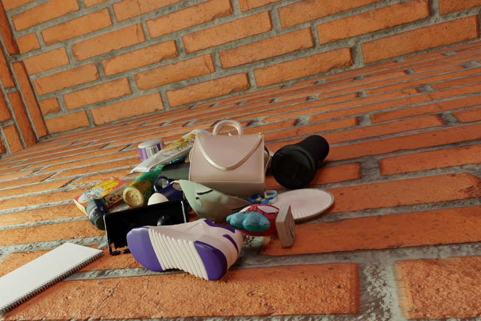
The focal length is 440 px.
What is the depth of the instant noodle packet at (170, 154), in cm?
122.3
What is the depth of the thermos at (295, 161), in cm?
109.5
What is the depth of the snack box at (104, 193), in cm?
132.6
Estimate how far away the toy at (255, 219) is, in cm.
82.0
